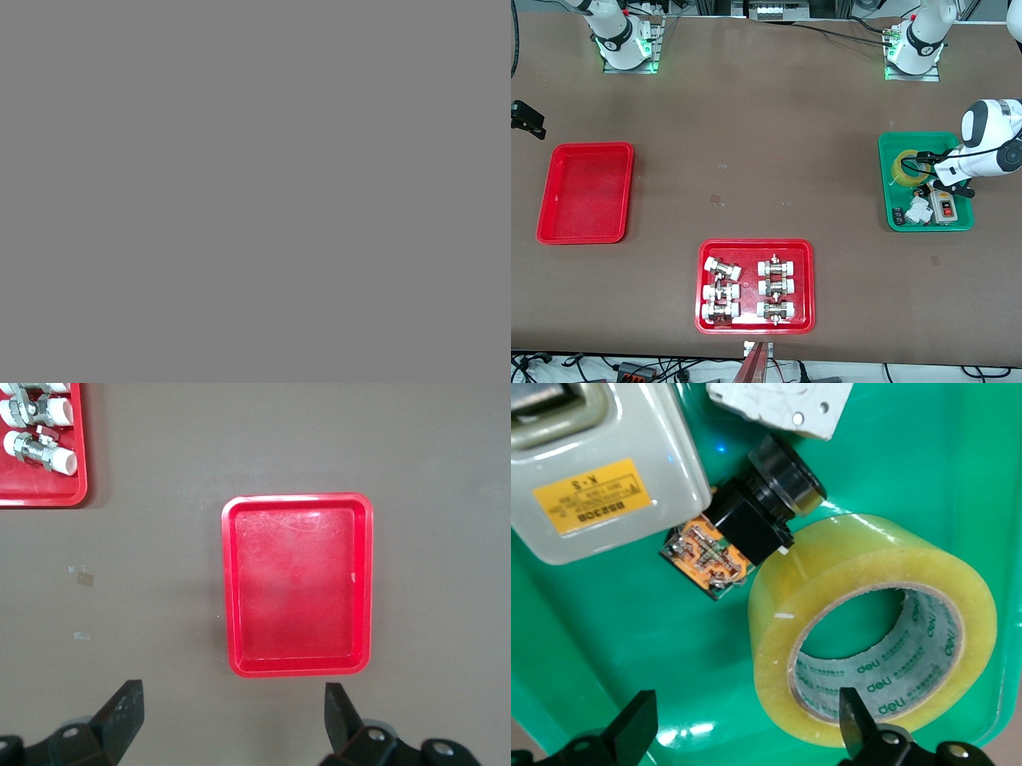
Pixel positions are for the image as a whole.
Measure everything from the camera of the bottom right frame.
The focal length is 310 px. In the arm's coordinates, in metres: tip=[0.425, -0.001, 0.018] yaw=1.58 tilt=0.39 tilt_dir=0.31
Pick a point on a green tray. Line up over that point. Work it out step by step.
Green tray: pixel (927, 472)
Going straight down, the gripper lands at: (747, 664)
Gap right in the picture: about 0.093 m
Gap up in the picture: about 0.107 m
Picture right, in the arm's axes = (cos(yaw), sin(yaw)) = (cos(1.58), sin(1.58)) = (-0.009, 1.000)
Picture up, in the arm's axes = (-sin(yaw), cos(yaw)) = (-1.000, -0.009)
Move = gap right * picture right + gap up * picture up = 0.093 * (-0.009, 1.000) + 0.107 * (-1.000, -0.009) = (-0.108, 0.092) m
Target = tip + move = (0.425, -0.001) + (-0.108, 0.092) = (0.317, 0.091) m
Distance to move = sqrt((-0.108)^2 + 0.092^2) = 0.142 m
Lined up to begin with (within 0.02 m)? 0.142 >= 0.02, so no
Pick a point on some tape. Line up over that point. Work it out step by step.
Tape: pixel (784, 623)
Going straight down, the gripper lands at: (747, 664)
Gap right in the picture: about 0.015 m
Gap up in the picture: about 0.059 m
Picture right, in the arm's axes = (cos(yaw), sin(yaw)) = (cos(1.58), sin(1.58)) = (-0.009, 1.000)
Picture up, in the arm's axes = (-sin(yaw), cos(yaw)) = (-1.000, -0.009)
Move = gap right * picture right + gap up * picture up = 0.015 * (-0.009, 1.000) + 0.059 * (-1.000, -0.009) = (-0.059, 0.014) m
Target = tip + move = (0.425, -0.001) + (-0.059, 0.014) = (0.366, 0.013) m
Distance to move = sqrt((-0.059)^2 + 0.014^2) = 0.061 m
Lined up to begin with (within 0.02 m)? 0.061 >= 0.02, so no
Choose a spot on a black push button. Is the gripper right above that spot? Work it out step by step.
Black push button: pixel (759, 503)
Going straight down, the gripper lands at: (747, 664)
Gap right in the picture: about 0.008 m
Gap up in the picture: about 0.101 m
Picture right, in the arm's axes = (cos(yaw), sin(yaw)) = (cos(1.58), sin(1.58)) = (-0.009, 1.000)
Picture up, in the arm's axes = (-sin(yaw), cos(yaw)) = (-1.000, -0.009)
Move = gap right * picture right + gap up * picture up = 0.008 * (-0.009, 1.000) + 0.101 * (-1.000, -0.009) = (-0.101, 0.007) m
Target = tip + move = (0.425, -0.001) + (-0.101, 0.007) = (0.324, 0.006) m
Distance to move = sqrt((-0.101)^2 + 0.007^2) = 0.101 m
Lined up (within 0.02 m)? 0.101 >= 0.02, so no
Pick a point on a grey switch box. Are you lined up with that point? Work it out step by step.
Grey switch box: pixel (590, 463)
Going straight down, the gripper lands at: (747, 664)
Gap right in the picture: about -0.041 m
Gap up in the picture: about 0.119 m
Picture right, in the arm's axes = (cos(yaw), sin(yaw)) = (cos(1.58), sin(1.58)) = (-0.009, 1.000)
Picture up, in the arm's axes = (-sin(yaw), cos(yaw)) = (-1.000, -0.009)
Move = gap right * picture right + gap up * picture up = -0.041 * (-0.009, 1.000) + 0.119 * (-1.000, -0.009) = (-0.119, -0.042) m
Target = tip + move = (0.425, -0.001) + (-0.119, -0.042) = (0.306, -0.043) m
Distance to move = sqrt((-0.119)^2 + (-0.042)^2) = 0.126 m
Lined up (within 0.02 m)? 0.126 >= 0.02, so no
